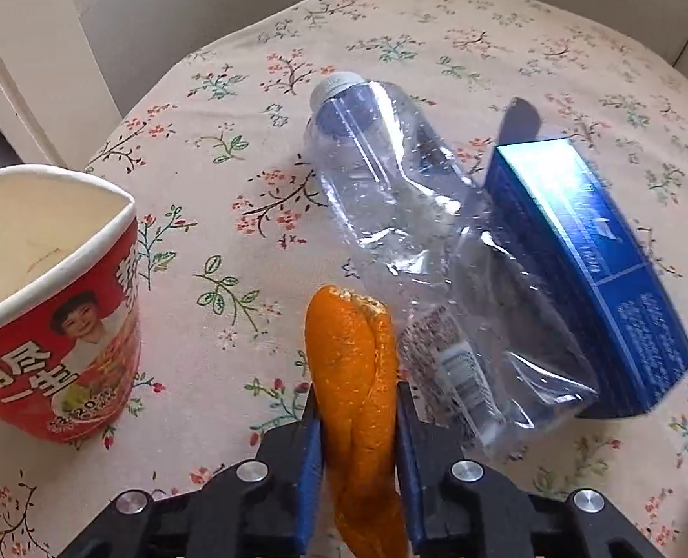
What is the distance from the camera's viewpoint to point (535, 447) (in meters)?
0.142

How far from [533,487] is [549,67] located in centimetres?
30.9

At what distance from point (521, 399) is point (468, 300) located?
3.5 centimetres

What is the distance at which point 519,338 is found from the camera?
113 millimetres

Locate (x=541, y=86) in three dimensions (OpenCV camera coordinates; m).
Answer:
(0.148, -0.150, 0.251)

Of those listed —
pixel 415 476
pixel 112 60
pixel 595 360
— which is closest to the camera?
pixel 415 476

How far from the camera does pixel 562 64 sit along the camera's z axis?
271 millimetres

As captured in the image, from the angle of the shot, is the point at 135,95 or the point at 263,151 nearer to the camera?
the point at 263,151

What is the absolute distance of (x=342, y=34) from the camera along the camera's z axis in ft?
0.896

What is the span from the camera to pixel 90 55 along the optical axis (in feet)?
0.616

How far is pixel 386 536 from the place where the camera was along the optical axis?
0.096 metres

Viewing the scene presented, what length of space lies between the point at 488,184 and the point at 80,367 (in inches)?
6.54

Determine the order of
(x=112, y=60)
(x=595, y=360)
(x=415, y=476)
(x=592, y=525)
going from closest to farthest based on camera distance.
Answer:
(x=592, y=525), (x=415, y=476), (x=595, y=360), (x=112, y=60)

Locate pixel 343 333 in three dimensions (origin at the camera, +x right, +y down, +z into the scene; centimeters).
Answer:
(0.0, 1.5, 11.1)

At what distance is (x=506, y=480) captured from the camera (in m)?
0.070

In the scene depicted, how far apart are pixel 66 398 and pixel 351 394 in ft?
0.342

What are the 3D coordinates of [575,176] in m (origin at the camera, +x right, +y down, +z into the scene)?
(0.091, -0.042, 0.134)

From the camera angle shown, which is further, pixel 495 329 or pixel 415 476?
pixel 495 329

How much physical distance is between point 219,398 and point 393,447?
83 millimetres

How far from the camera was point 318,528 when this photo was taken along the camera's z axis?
12.7cm

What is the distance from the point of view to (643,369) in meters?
0.099

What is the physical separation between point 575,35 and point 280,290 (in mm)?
402

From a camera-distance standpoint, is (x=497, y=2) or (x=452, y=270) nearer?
(x=452, y=270)
